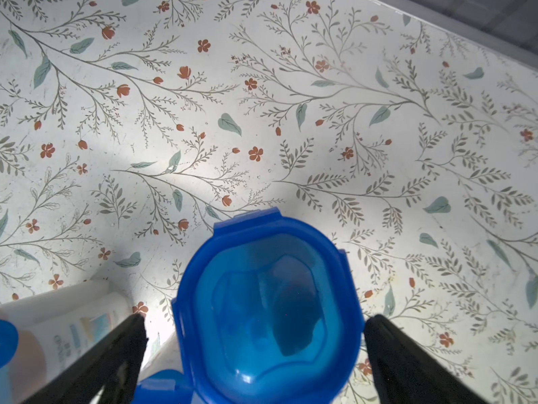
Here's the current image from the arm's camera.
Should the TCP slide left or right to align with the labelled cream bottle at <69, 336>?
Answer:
left
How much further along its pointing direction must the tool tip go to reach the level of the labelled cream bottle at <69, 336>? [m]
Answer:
0.037 m
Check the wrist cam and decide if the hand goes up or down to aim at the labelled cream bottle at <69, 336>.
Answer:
down
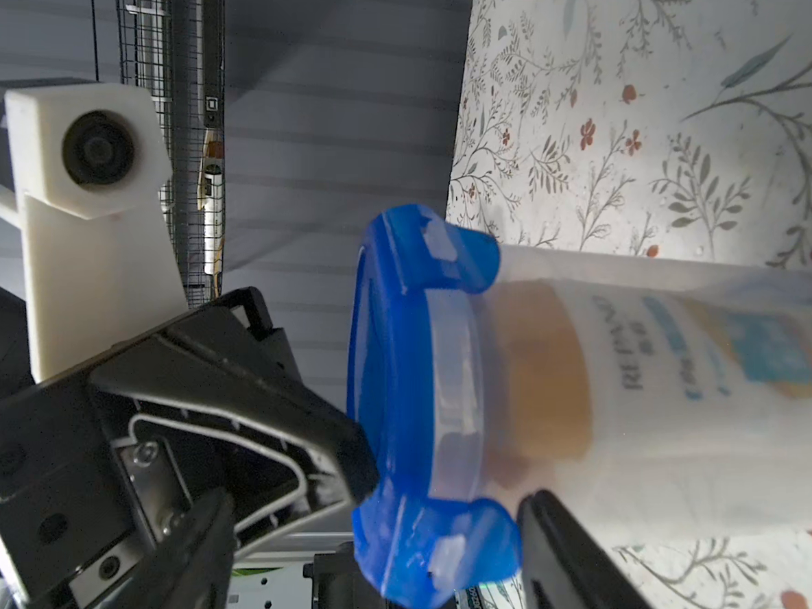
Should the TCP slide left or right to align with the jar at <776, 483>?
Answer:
right
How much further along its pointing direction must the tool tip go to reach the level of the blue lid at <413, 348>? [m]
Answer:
0.015 m
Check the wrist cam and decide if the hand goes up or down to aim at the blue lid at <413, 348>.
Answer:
up
